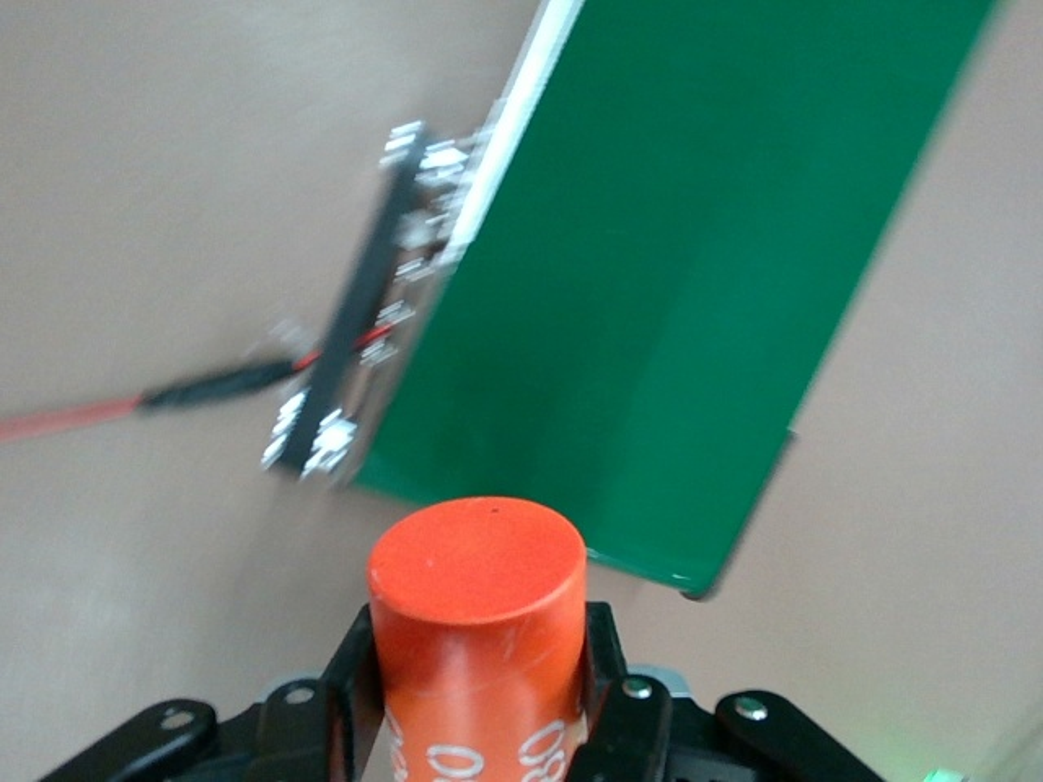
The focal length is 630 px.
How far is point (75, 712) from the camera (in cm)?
26.0
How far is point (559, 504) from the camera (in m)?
0.229
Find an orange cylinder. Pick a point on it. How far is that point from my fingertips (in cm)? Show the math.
Where the fingertips would meet: at (487, 636), depth ≈ 16.4 cm
Orange cylinder: at (476, 579), depth ≈ 12.7 cm
Forward = object depth - fingertip depth = 12.7 - 16.4 = -3.7 cm
Right of the fingertips ≈ 0.0 cm
Down from the fingertips ≈ -2.6 cm
Straight-line distance = √(forward² + right² + down²) = √((-3.7)² + 0.0² + (-2.6)²) = 4.5 cm
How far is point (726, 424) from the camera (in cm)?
23.9
